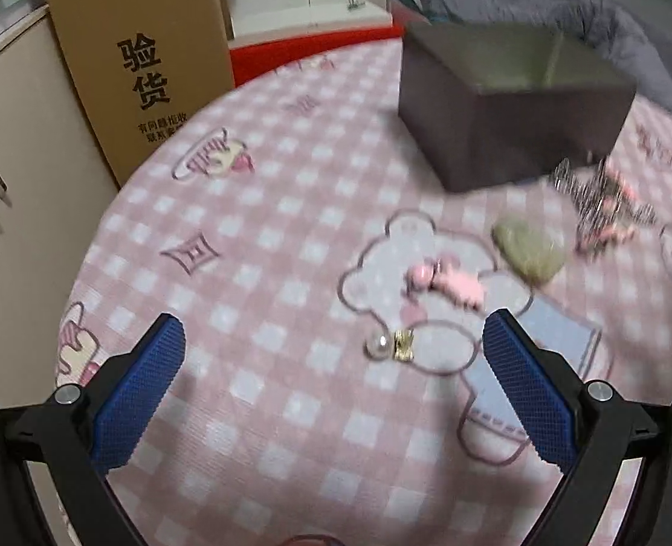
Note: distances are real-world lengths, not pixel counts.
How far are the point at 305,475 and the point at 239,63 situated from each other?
135.3 cm

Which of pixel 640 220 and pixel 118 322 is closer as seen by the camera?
pixel 118 322

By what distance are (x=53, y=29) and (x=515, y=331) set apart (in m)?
1.12

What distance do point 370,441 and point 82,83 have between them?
3.520 ft

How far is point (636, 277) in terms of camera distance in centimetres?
16.0

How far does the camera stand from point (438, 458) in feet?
0.41

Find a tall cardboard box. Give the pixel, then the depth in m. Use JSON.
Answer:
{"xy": [145, 49], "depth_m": 0.733}

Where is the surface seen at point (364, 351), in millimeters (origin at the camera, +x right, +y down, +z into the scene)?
(11, 33, 152)

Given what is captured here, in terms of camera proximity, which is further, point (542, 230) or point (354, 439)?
point (542, 230)

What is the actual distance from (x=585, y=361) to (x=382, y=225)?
122 mm

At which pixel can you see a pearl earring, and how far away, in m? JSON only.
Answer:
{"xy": [393, 345], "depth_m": 0.153}

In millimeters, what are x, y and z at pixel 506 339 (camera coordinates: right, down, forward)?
(49, 21, 100)

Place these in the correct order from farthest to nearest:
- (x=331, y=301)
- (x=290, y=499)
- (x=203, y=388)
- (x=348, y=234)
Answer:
(x=348, y=234), (x=331, y=301), (x=203, y=388), (x=290, y=499)

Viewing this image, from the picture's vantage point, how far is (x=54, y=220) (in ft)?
2.21

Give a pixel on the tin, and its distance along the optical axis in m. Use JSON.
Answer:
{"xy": [513, 116], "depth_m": 0.159}

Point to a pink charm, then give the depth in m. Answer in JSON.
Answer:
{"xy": [444, 282], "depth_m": 0.163}

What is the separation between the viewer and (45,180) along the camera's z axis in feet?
2.09

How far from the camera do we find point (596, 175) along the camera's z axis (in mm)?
206

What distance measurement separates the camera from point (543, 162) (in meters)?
0.19

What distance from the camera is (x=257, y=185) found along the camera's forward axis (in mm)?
208

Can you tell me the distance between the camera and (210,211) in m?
0.20
